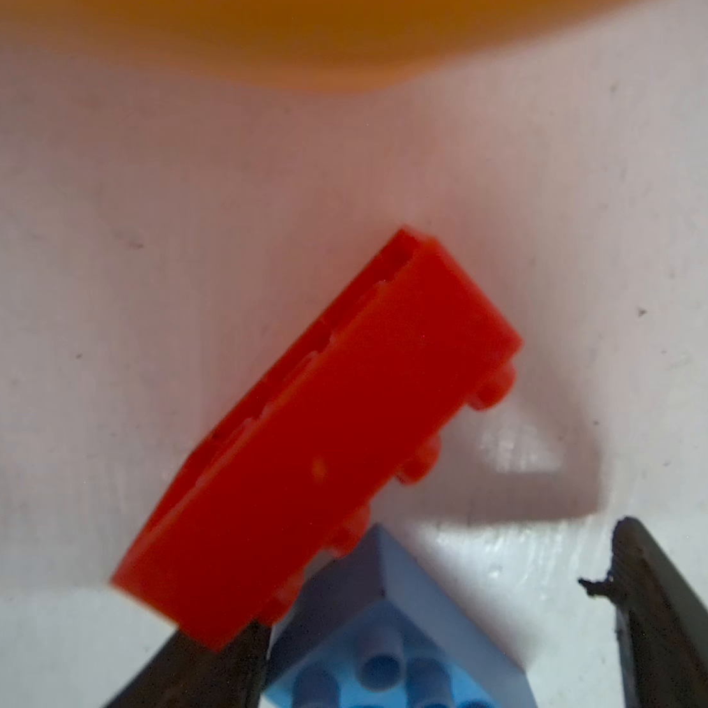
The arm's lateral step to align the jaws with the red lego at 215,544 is 2.6 centimetres left.
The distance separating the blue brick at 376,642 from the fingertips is 1.7 centimetres.
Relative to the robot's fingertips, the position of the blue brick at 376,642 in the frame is lower.
